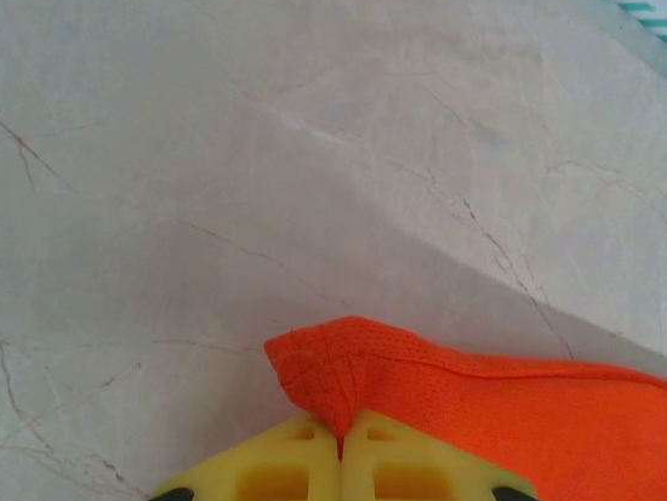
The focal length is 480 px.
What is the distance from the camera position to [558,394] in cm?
14.6

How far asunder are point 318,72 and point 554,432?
0.420 ft

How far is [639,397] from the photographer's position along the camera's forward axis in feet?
0.52

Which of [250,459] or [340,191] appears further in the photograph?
[340,191]

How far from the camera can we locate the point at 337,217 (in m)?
0.13

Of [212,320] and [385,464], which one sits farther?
[212,320]

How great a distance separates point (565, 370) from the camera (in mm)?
149

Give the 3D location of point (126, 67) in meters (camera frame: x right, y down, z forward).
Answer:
(-0.049, -0.043, 0.112)

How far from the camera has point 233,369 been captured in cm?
11.8

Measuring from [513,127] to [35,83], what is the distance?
0.13 meters

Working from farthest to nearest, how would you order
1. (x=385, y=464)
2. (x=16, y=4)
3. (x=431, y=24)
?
1. (x=431, y=24)
2. (x=16, y=4)
3. (x=385, y=464)

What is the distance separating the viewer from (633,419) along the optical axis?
15.8 cm

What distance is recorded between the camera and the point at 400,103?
0.14 m

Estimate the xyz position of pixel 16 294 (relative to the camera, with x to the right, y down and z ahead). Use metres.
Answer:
(-0.069, 0.010, 0.103)

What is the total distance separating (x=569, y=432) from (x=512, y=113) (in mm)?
102

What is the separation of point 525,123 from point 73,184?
13.1cm

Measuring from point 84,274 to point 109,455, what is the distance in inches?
1.65

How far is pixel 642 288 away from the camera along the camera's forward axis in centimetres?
16.7

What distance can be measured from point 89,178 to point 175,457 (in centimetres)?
6.8

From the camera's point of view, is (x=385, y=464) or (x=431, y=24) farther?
(x=431, y=24)

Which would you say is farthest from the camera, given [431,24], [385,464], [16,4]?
[431,24]

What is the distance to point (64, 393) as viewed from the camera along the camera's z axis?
105 mm

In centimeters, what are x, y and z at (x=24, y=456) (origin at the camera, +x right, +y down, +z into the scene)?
(-6.7, 4.5, 10.2)
